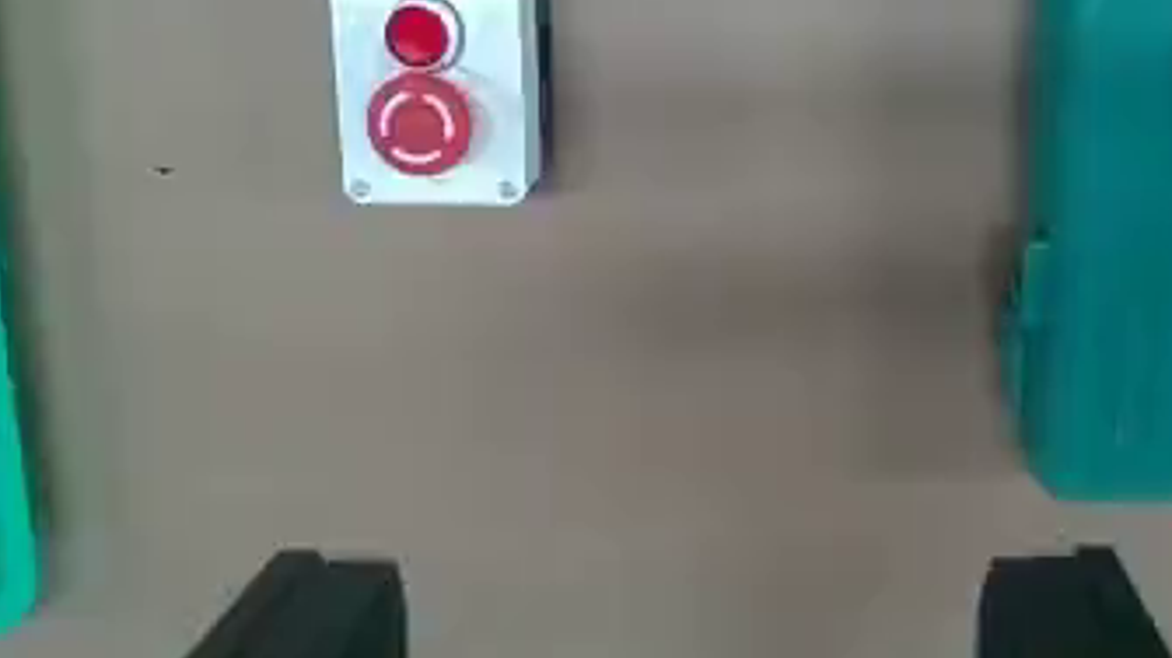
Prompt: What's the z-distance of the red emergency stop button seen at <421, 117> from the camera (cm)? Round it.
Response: I'd estimate 50 centimetres.

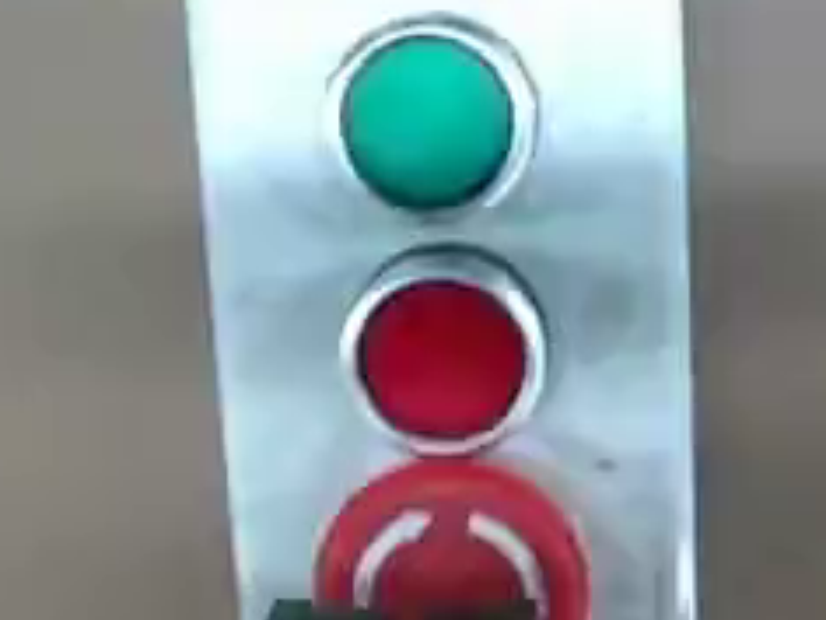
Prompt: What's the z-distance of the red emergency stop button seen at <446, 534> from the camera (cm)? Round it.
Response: I'd estimate 19 centimetres.

